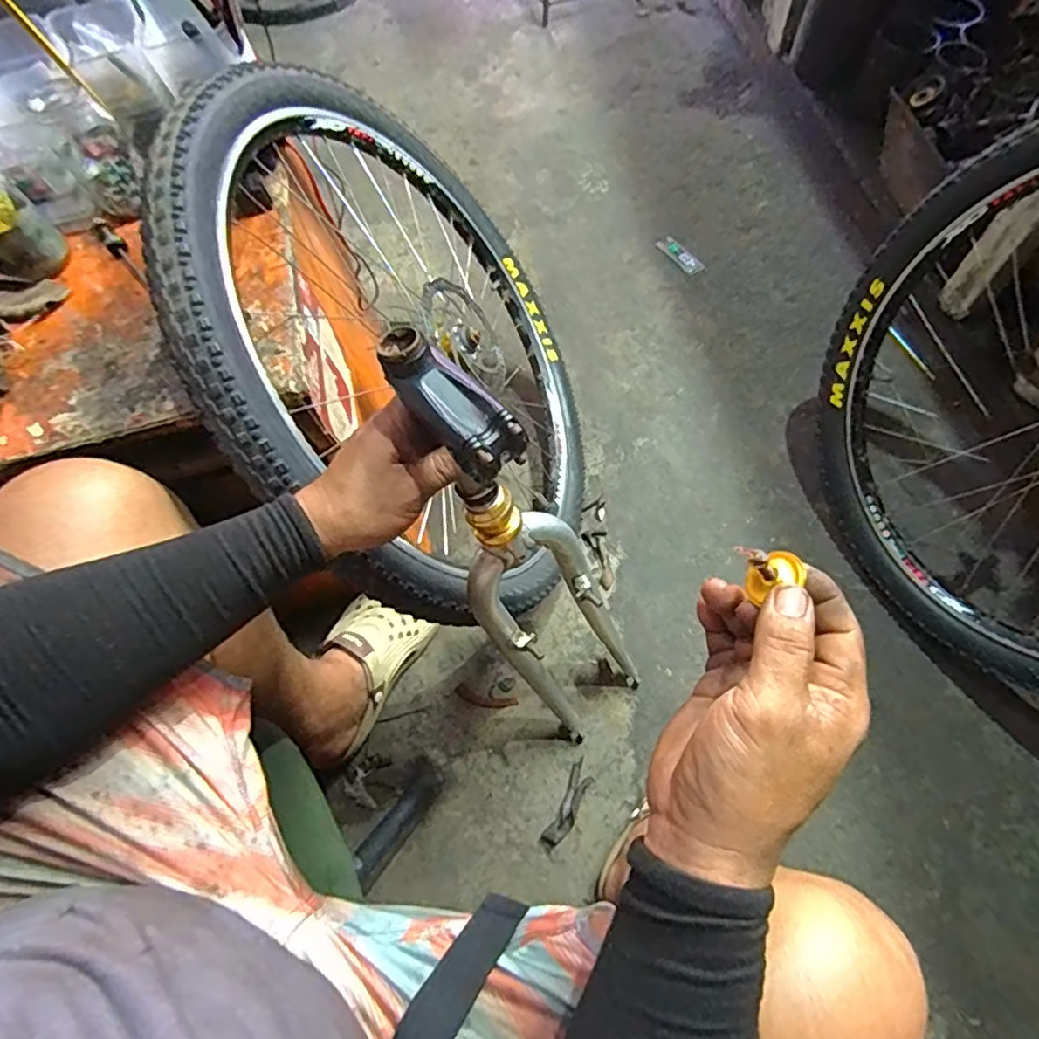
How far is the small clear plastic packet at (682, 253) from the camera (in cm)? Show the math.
Endpoints: (661, 239), (698, 273)
Actual size ≈ 9.6 cm
Apparent size = sqrt((698 - 661)^2 + (273 - 239)^2) = 50 px
Focal length ≈ 630 px
Depth = focal length * actual size / apparent size = 630 * 9.6 / 50 = 121.0 cm
